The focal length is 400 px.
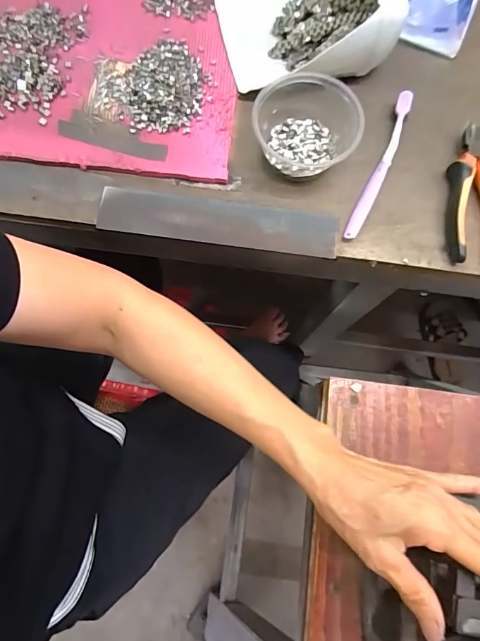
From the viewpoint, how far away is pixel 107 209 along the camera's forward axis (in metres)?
0.421

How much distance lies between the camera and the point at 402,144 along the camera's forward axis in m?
0.455

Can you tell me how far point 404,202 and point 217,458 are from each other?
14.98 inches

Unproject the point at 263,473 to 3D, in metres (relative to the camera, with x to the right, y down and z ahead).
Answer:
(0.058, 0.395, 1.021)

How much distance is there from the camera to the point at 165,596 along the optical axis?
0.941m

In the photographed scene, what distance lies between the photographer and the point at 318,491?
0.285 meters

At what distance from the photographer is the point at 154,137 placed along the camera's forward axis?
0.435 meters

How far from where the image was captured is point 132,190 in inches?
16.77

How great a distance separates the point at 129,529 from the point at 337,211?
448 millimetres

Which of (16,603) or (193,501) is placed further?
(193,501)

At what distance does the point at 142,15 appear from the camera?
1.575 feet

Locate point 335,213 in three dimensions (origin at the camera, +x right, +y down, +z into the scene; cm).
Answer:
(10.0, -11.3, 43.4)

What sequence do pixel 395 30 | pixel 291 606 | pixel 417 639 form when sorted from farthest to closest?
pixel 291 606 → pixel 395 30 → pixel 417 639

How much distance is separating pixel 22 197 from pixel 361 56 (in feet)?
1.273

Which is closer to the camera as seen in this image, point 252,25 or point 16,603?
point 16,603

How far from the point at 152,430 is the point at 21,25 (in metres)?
0.511

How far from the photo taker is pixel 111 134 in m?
0.434

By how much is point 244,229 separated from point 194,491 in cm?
33.5

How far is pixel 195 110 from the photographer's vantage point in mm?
440

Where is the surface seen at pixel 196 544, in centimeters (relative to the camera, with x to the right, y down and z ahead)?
(-11.4, 57.0, 99.3)

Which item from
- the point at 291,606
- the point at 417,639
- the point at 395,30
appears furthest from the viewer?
the point at 291,606

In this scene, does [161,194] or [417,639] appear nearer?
[417,639]

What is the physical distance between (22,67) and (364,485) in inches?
21.19
